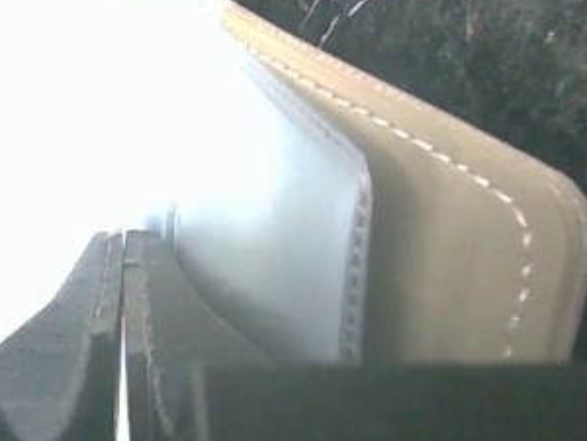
- sensor-to-thin glossy credit card at pixel x=40, y=140 distance (inches): 6.4
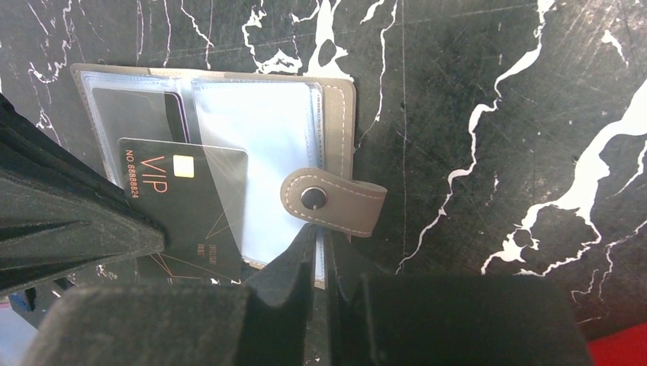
- sensor-to-card holder at pixel x=259, y=130 distance (inches): 5.8
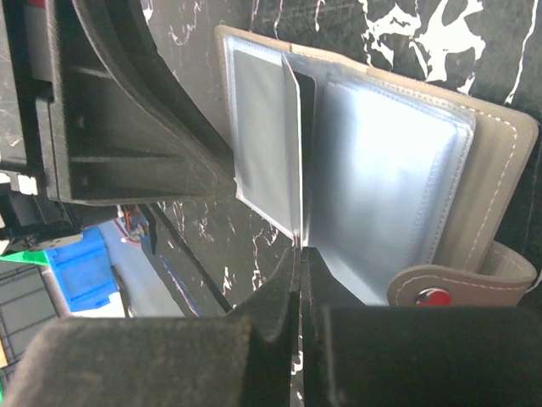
- sensor-to-card holder at pixel x=388, y=170 distance (inches): 4.7
